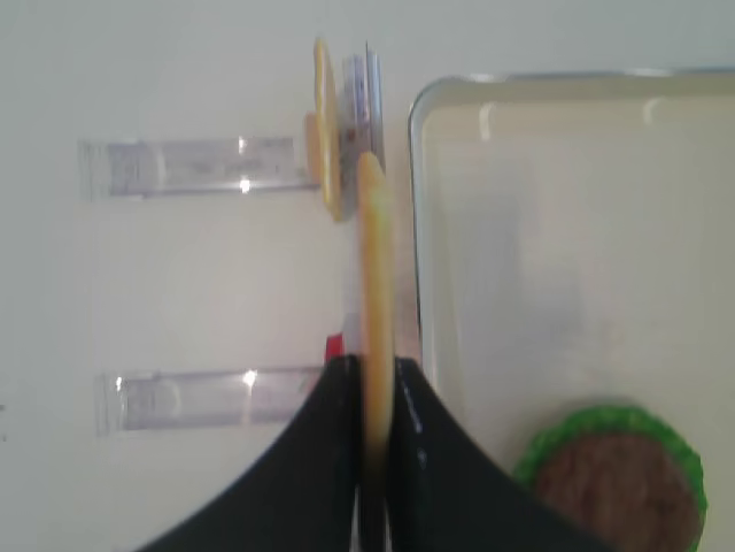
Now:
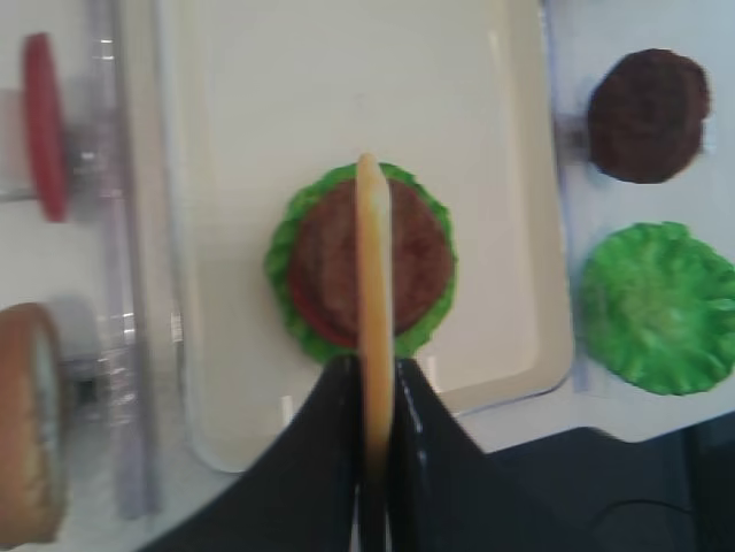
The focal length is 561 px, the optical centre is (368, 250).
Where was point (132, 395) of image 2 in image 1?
out of view
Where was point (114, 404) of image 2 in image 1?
out of view
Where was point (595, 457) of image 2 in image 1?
out of view
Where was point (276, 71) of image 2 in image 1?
[526, 295]
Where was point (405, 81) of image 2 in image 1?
[663, 297]
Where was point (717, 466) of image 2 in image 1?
out of view
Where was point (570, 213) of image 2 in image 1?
out of view
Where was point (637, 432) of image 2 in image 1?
out of view
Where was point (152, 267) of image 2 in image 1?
hidden
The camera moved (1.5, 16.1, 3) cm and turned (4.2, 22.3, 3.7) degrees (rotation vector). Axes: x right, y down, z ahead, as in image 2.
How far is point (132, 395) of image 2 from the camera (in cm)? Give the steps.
In image 1: out of view, so can't triangulate
Estimated depth ≈ 29.1 cm
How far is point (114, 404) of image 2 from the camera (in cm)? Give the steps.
In image 1: out of view, so can't triangulate
Estimated depth ≈ 28.9 cm
